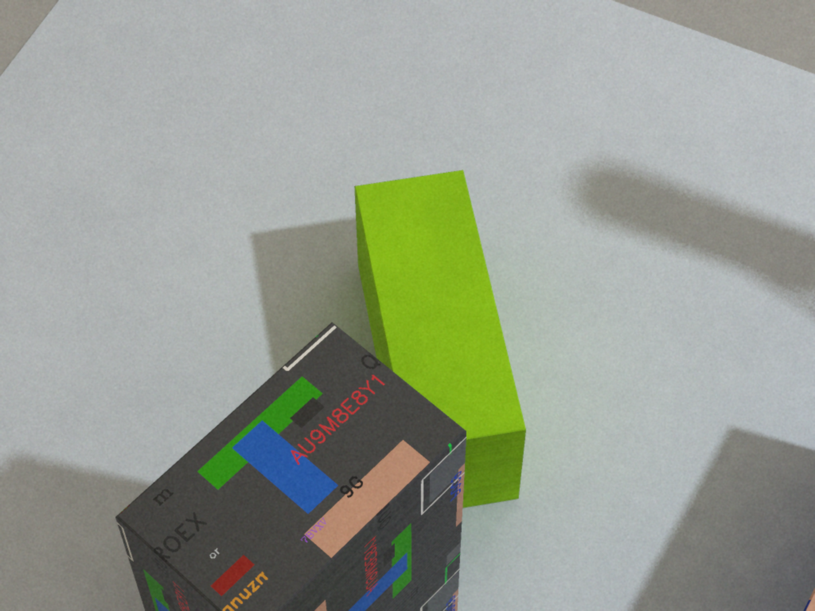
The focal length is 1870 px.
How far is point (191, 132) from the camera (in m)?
0.88
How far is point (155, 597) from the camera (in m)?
0.63
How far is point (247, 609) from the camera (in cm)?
57.8
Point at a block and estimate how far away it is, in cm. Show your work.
Pixel: (442, 319)
Edges: (399, 179), (478, 505)
Span in pixels = sqrt((478 - 399)^2 + (505 - 179)^2) = 335 px
Physical span: about 14.0 cm
Distance = focal length * physical span / span in pixels = 1870 * 14.0 / 335 = 78.1 cm
